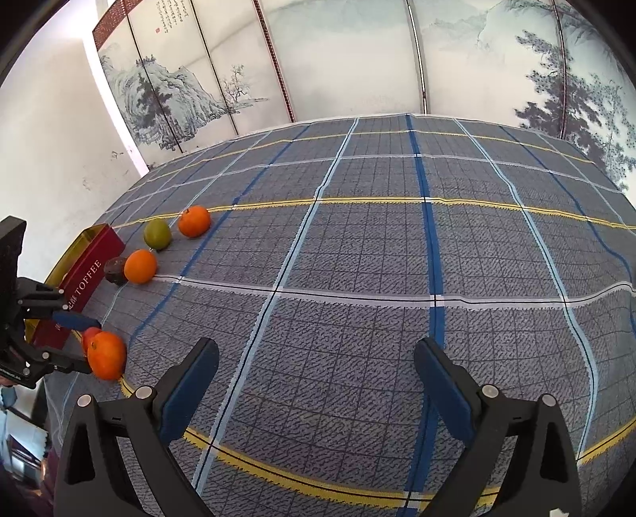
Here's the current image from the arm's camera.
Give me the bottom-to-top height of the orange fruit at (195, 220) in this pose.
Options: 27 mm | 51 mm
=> 27 mm
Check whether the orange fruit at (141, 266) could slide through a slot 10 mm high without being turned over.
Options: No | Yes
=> No
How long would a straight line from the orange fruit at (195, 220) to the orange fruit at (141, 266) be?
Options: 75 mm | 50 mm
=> 75 mm
